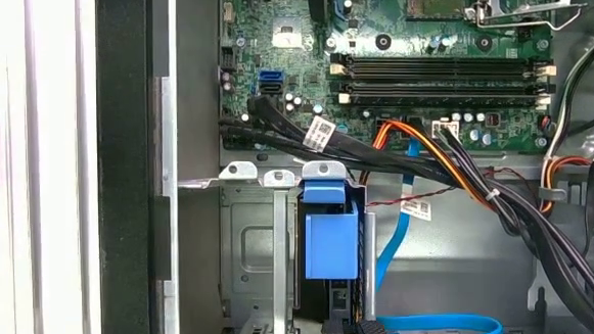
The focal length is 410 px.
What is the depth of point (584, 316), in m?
0.200
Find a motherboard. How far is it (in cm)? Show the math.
Location: (349, 27)
Edge pixels: (221, 42), (550, 42)
Size in pixels = 550 − 221 = 329 px
Physical size ≈ 24.6 cm
Distance from the camera = focal length × physical size / size in pixels = 410 × 24.6 / 329 = 30.7 cm
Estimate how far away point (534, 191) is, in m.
0.311
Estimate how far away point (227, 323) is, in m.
0.316
